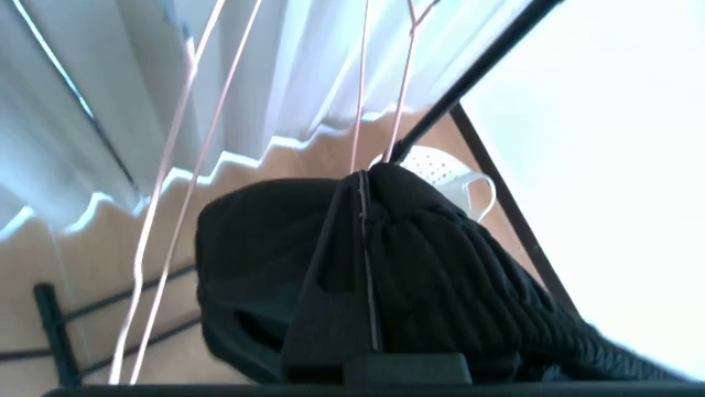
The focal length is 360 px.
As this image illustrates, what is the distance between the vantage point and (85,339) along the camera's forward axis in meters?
1.04

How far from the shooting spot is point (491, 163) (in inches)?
66.87

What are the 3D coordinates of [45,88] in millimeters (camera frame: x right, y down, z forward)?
(-538, -186, 643)

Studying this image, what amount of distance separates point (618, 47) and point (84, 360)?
1856 mm

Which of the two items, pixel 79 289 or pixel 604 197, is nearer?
pixel 79 289

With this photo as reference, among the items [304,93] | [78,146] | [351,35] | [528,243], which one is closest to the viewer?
[78,146]

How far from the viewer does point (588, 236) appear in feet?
4.66

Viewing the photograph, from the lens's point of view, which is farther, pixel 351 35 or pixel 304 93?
pixel 304 93

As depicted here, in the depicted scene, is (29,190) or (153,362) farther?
(153,362)

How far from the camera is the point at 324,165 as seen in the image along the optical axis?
59.09 inches

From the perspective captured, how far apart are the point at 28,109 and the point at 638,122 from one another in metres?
1.62

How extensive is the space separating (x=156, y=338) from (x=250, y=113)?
74.0 centimetres

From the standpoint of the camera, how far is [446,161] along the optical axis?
131.7 cm

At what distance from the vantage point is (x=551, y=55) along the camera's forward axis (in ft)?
4.34

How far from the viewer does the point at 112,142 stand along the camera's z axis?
0.86 meters

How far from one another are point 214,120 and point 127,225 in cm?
47.3

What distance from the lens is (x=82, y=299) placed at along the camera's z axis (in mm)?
1072

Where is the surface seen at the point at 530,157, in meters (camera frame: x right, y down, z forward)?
(0.755, -0.157, 1.521)

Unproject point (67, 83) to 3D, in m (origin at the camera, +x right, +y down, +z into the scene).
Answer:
(-0.500, -0.197, 0.644)

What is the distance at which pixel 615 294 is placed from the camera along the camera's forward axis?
1.41m

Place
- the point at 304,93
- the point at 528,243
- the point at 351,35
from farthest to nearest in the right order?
the point at 528,243 > the point at 304,93 > the point at 351,35

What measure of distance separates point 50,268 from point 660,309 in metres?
2.02

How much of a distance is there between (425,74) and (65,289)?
1.41 m
